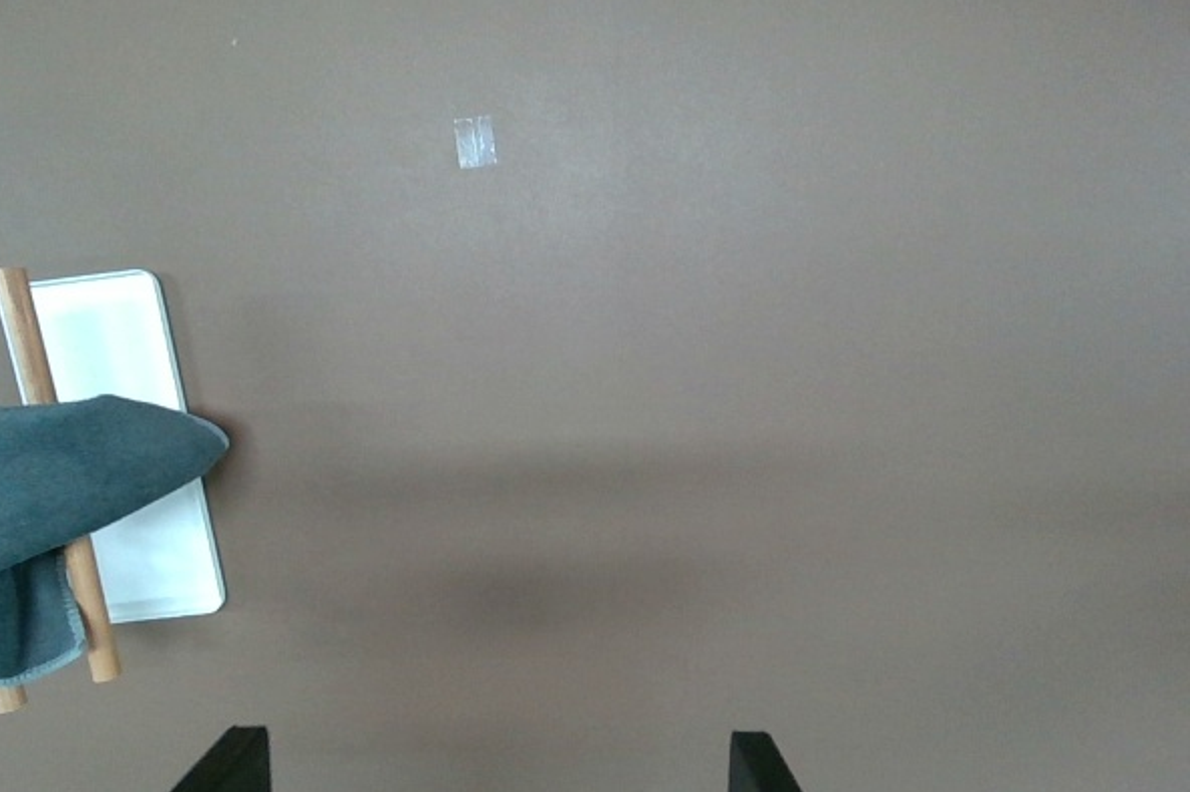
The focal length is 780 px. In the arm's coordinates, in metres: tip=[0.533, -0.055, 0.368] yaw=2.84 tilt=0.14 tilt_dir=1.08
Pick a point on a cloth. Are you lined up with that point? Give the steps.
Cloth: pixel (5, 483)
Spot straight below the gripper: (551, 421)
Gap right in the picture ≈ -0.282 m
Gap up in the picture ≈ -0.003 m
Picture right, in the arm's axes = (cos(yaw), sin(yaw)) = (cos(2.84), sin(2.84)) = (-0.955, 0.297)
Picture up, in the arm's axes = (-sin(yaw), cos(yaw)) = (-0.297, -0.955)
Move = gap right × picture right + gap up × picture up = -0.282 × (-0.955, 0.297) + (-0.003) × (-0.297, -0.955) = (0.270, -0.081) m
Target = tip + move = (0.533, -0.055) + (0.270, -0.081) = (0.803, -0.136) m
Length of the move = √(0.270² + (-0.081)²) = 0.282 m
Lined up (within 0.02 m)? 0.282 ≥ 0.02, so no
